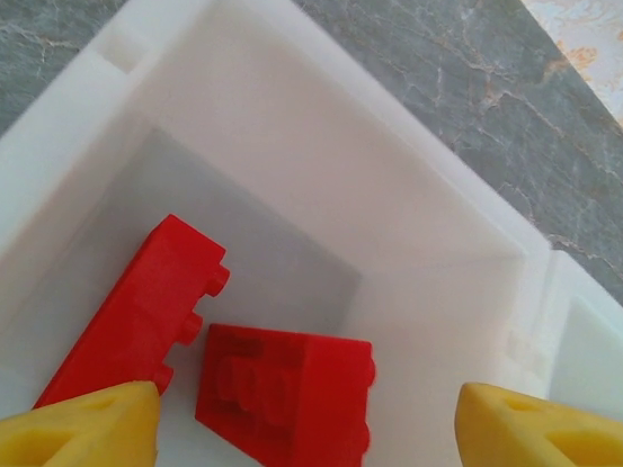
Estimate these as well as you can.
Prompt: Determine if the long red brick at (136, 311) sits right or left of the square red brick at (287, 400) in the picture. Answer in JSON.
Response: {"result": "left"}

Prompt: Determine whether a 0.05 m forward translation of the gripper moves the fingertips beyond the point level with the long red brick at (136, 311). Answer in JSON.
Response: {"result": true}

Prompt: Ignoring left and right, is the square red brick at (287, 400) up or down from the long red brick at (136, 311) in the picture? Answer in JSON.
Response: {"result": "down"}

